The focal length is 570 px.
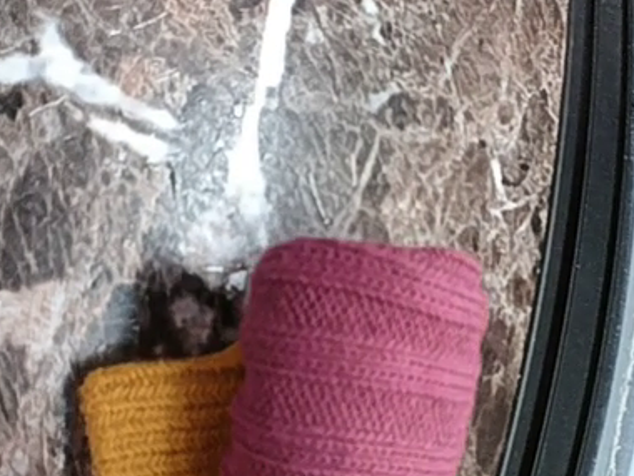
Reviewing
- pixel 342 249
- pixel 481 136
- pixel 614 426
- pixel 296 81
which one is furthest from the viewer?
pixel 614 426

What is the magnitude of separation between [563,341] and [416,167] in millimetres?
80

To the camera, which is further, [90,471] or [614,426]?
[614,426]

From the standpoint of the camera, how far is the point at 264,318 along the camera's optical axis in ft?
0.259

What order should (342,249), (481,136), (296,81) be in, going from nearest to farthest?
1. (342,249)
2. (296,81)
3. (481,136)

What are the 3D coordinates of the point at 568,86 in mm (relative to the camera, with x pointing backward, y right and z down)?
(-172, 82, -51)

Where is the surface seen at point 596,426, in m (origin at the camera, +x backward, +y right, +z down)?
(-0.175, 0.097, 0.065)

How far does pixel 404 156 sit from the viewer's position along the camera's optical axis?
12.7 cm

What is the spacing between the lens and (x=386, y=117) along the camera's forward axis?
125 mm

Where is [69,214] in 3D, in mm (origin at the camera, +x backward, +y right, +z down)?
(-86, -39, -4)

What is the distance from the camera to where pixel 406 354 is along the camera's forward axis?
7.5 cm

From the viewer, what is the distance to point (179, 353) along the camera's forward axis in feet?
0.313

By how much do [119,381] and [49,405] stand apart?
0.50 inches

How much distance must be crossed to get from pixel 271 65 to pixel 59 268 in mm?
55

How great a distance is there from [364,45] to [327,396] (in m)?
0.081

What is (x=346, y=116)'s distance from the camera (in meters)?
0.118

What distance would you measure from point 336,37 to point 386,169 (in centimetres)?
3.1

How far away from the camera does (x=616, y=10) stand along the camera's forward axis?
0.202 metres

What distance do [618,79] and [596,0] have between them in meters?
0.032

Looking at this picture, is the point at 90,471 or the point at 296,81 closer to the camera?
the point at 90,471

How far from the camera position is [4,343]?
0.258 ft

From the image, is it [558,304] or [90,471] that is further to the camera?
[558,304]

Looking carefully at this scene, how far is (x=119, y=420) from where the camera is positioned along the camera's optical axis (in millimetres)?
82
